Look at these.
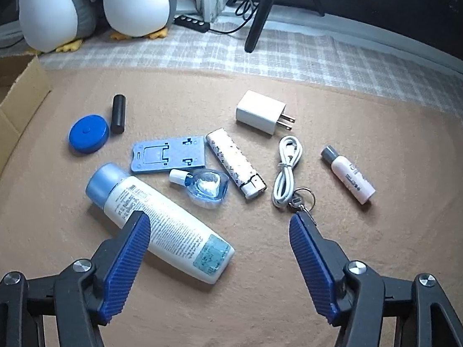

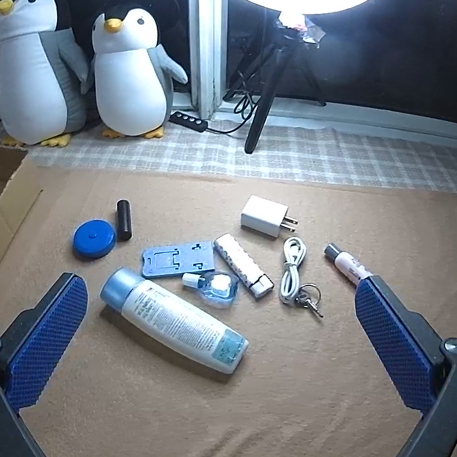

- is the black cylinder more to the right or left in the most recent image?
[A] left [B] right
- [A] left
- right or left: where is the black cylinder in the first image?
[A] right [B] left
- [B] left
